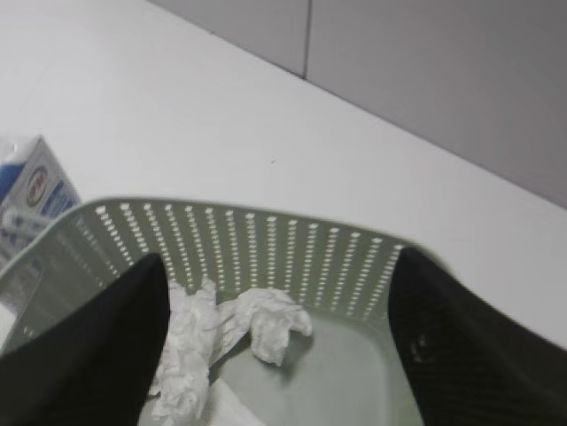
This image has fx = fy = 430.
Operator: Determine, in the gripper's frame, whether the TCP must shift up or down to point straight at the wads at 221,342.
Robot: Down.
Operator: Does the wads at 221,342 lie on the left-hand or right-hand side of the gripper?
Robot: Left.
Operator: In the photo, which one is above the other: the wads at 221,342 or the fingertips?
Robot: The fingertips.
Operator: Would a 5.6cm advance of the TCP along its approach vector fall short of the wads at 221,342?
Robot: Yep.
